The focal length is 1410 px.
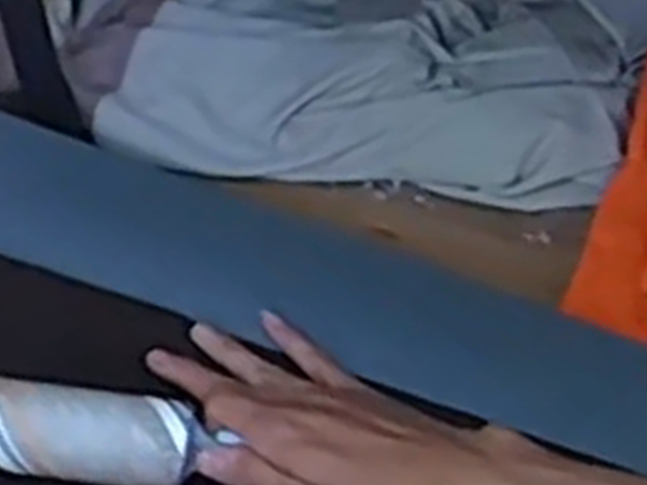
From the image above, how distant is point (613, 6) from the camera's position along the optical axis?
3.147 ft

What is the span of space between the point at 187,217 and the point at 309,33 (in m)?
0.15

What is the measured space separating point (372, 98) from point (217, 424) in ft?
0.85

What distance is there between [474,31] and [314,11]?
0.11m

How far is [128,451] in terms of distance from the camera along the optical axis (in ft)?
2.36

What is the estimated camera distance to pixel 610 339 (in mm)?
797

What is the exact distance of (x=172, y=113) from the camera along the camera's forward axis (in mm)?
925

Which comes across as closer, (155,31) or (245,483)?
(245,483)

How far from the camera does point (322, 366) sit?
0.78 meters

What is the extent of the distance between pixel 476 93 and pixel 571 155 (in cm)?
7.2

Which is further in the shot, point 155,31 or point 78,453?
point 155,31

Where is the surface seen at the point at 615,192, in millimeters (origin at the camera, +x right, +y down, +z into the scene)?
(184, -31, 879)

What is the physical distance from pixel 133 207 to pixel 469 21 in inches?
10.43

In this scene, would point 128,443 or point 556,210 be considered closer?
point 128,443

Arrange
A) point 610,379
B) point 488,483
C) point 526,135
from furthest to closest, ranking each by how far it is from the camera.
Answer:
point 526,135 → point 610,379 → point 488,483

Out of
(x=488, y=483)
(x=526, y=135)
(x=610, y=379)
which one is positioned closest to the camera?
(x=488, y=483)

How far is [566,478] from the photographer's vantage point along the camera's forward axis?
0.65 meters

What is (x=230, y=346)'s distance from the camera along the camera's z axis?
785mm

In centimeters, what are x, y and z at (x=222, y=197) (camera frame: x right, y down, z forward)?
(-6.2, -2.8, 88.6)

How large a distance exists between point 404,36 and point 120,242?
230mm

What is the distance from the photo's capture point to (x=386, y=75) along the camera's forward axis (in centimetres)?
90.4

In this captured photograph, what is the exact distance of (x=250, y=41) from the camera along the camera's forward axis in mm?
929

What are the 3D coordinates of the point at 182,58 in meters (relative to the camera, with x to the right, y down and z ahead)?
(-0.092, -0.121, 0.932)
